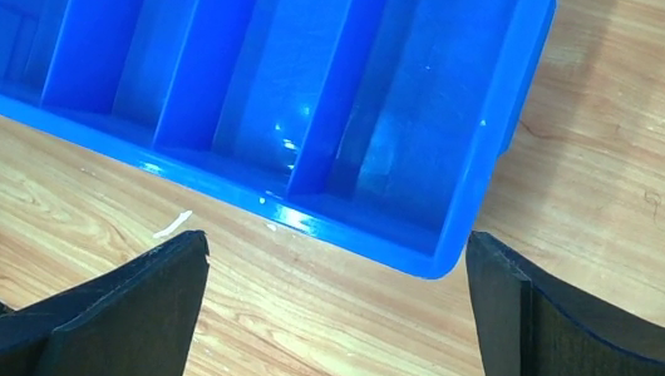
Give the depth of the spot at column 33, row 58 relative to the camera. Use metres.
0.393 m
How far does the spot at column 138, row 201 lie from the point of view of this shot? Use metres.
0.374 m
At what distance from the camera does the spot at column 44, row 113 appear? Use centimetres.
28.9 cm
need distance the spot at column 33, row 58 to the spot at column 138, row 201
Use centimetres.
13.3 cm
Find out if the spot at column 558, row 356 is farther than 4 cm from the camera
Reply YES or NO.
YES
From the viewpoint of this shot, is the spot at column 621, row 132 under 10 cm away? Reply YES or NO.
NO
